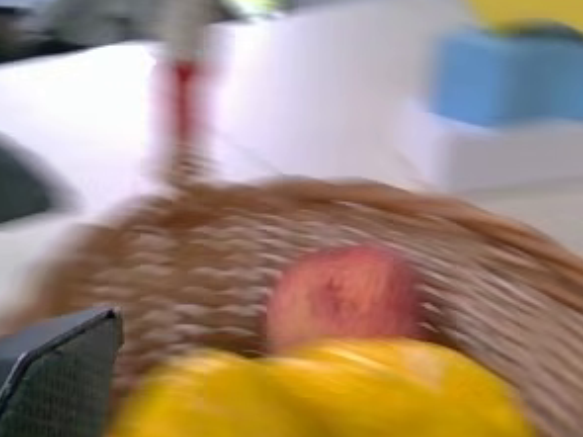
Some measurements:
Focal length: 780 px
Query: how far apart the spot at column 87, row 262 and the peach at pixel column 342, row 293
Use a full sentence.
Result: Going straight from the spot at column 87, row 262 to the peach at pixel column 342, row 293 covers 3.3 inches.
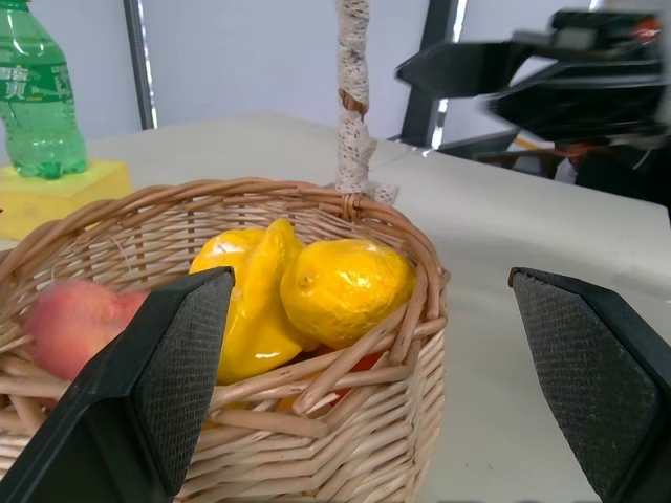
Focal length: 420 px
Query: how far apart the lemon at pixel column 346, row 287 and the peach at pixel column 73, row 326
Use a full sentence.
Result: Going straight from the lemon at pixel column 346, row 287 to the peach at pixel column 73, row 326 covers 4.5 inches.
